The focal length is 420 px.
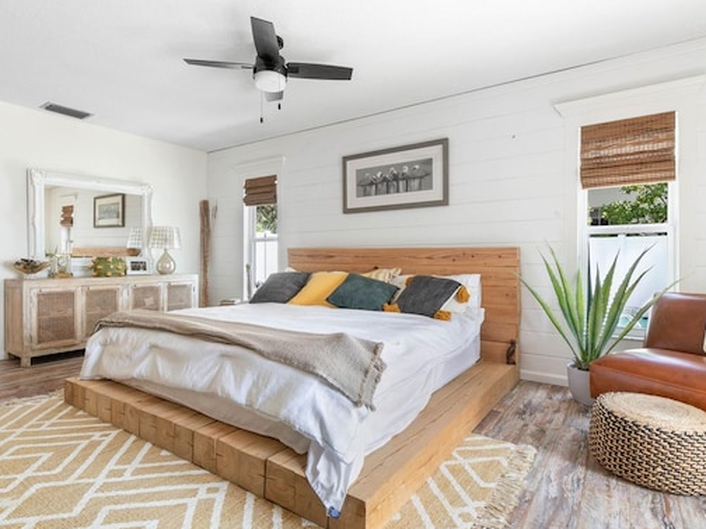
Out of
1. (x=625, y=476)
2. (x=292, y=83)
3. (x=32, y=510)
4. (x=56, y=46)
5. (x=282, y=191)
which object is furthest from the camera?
(x=282, y=191)

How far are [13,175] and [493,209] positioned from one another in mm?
4658

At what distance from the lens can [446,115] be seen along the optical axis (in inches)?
159

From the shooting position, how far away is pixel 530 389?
341 cm

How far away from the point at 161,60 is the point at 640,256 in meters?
3.74

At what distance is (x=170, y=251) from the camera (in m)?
5.53

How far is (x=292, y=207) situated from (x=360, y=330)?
285 centimetres

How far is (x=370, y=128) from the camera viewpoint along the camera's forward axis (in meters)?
4.46

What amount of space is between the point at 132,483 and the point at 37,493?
383mm

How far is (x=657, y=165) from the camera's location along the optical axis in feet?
10.5

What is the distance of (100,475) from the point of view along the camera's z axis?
1.90 metres

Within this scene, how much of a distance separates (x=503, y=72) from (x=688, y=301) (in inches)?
83.6

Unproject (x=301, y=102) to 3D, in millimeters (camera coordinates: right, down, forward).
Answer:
(-503, -1561, 4079)

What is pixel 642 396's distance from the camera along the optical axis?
2.22m

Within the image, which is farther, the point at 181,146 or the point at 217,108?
the point at 181,146

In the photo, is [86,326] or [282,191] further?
[282,191]

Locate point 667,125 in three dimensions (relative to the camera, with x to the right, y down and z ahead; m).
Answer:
(2.22, -0.99, 3.17)

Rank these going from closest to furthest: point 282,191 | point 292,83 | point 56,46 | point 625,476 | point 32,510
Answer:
point 32,510 → point 625,476 → point 56,46 → point 292,83 → point 282,191

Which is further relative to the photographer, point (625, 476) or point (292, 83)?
point (292, 83)

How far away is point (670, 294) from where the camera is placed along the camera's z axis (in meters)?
2.92

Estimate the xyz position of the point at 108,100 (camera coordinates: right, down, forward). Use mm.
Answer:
(-2340, -1572, 3916)

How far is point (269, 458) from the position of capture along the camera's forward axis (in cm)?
173

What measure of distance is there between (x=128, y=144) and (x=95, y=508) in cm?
448
